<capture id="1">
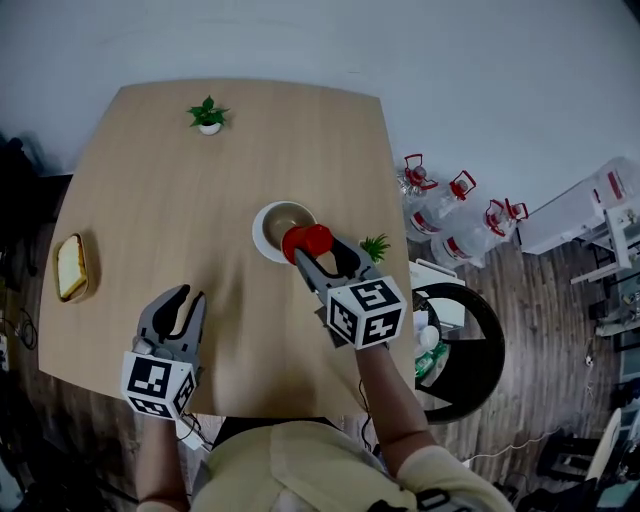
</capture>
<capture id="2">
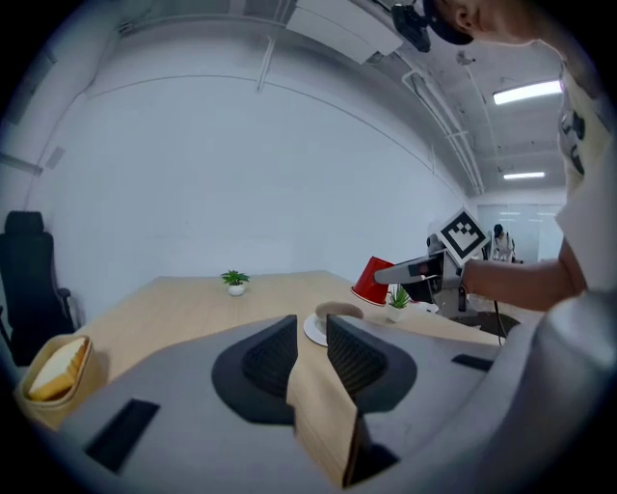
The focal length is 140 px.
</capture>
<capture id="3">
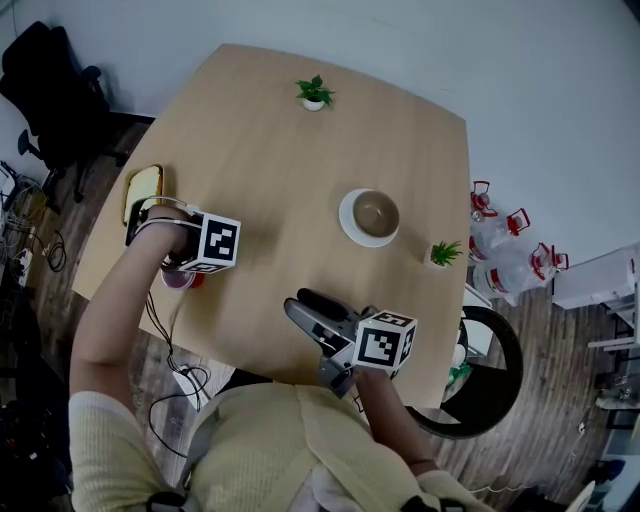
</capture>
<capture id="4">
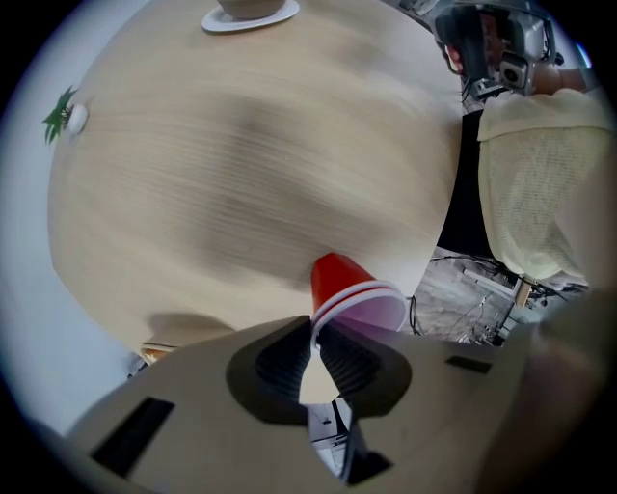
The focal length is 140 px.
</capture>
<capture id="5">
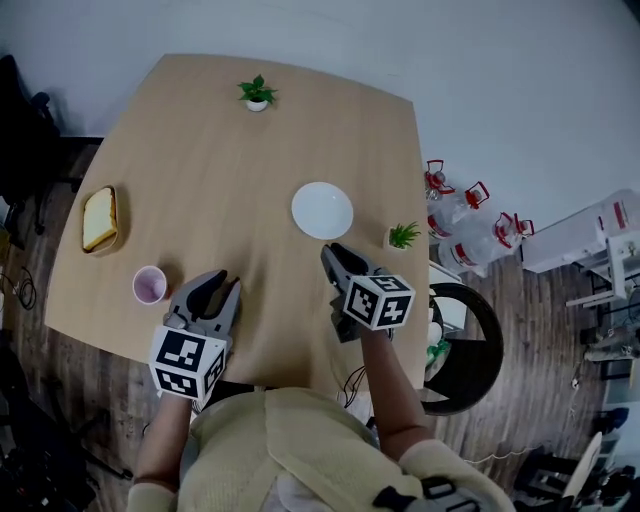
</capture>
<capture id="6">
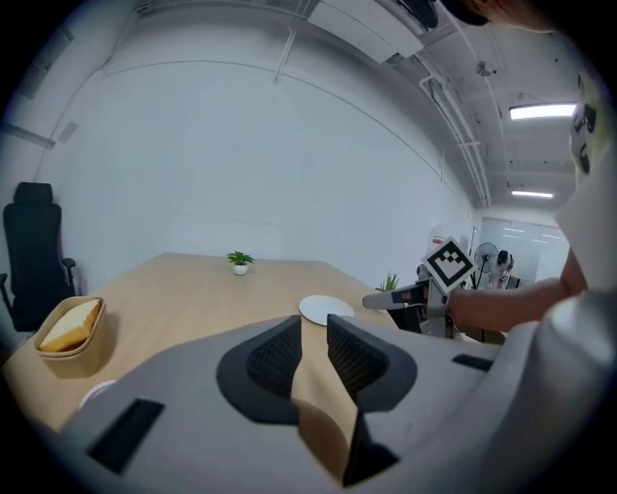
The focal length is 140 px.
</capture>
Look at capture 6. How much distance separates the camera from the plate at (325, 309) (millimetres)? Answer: 397
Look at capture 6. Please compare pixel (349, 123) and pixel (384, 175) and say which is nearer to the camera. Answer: pixel (349, 123)
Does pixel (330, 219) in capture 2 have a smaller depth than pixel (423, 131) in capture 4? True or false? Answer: false
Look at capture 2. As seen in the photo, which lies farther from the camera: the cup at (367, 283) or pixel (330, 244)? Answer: pixel (330, 244)
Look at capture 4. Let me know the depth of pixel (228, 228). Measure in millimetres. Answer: 144
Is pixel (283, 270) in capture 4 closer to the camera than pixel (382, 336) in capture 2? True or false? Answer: false
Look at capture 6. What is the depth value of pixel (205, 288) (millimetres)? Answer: 390
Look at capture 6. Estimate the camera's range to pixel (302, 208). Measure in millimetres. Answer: 952
